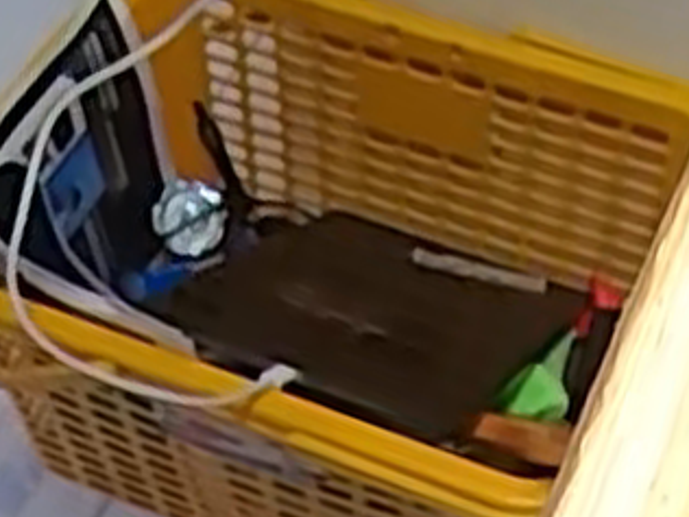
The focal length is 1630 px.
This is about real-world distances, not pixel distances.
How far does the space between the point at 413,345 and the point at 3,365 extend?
0.25 meters

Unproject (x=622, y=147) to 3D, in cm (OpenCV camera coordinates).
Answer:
(14.0, -5.6, 81.2)

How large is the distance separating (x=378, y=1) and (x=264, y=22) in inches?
2.92

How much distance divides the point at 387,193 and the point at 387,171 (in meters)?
0.02

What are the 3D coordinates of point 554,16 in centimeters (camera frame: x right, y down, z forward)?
(10.3, -11.8, 78.4)

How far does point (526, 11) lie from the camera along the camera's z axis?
792mm

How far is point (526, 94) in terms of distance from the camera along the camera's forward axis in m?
0.82

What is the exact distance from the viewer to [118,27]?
83.0 centimetres

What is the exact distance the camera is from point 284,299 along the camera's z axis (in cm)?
92.8

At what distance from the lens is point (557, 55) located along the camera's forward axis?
799mm

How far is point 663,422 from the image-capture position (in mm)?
253

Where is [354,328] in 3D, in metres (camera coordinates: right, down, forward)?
(0.006, 0.039, 0.918)

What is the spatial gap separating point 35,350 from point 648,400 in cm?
50.4

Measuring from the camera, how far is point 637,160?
815 mm

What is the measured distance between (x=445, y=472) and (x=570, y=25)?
0.797 ft

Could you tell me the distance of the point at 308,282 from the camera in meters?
0.93

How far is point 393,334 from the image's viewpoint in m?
0.92
